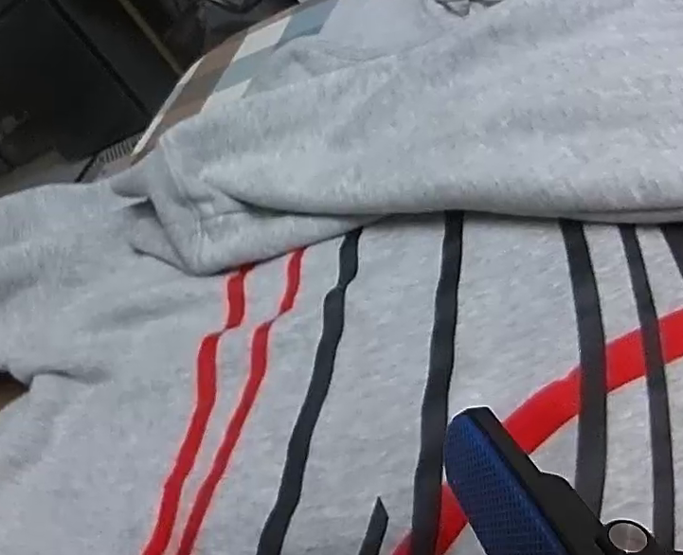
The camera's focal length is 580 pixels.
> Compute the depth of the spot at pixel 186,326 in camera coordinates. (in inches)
Around 11.6 in.
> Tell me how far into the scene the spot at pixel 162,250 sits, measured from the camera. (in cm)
34.0 cm, roughly.
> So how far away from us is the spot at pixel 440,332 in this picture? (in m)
Roughly 0.226 m.
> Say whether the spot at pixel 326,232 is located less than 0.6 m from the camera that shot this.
yep
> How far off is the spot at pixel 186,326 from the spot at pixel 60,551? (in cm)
My estimate is 13.2 cm.
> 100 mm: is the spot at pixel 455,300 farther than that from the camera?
yep
